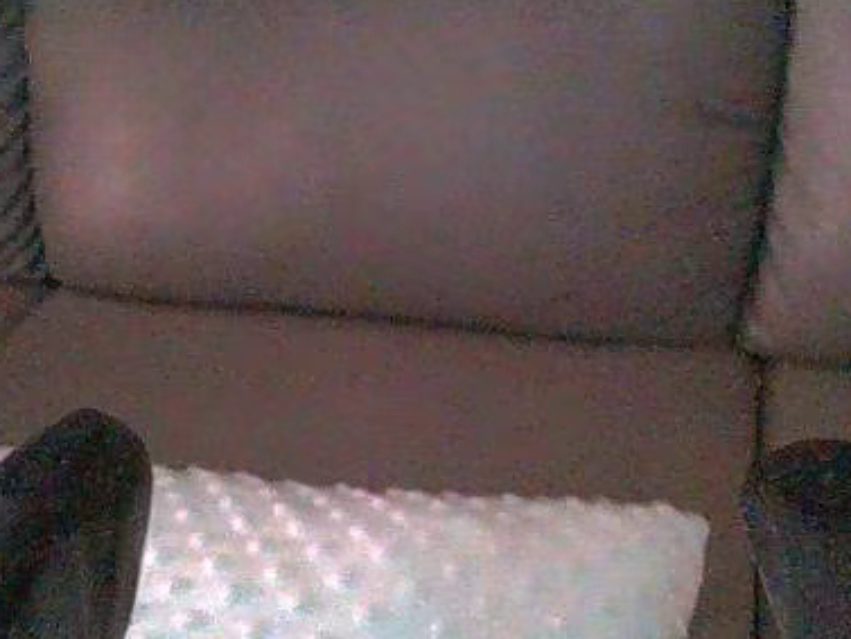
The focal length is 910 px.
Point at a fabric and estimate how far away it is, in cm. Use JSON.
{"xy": [481, 118], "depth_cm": 55.5}
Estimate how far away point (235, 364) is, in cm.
61.5
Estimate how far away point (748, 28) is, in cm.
52.0
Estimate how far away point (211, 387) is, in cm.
60.0
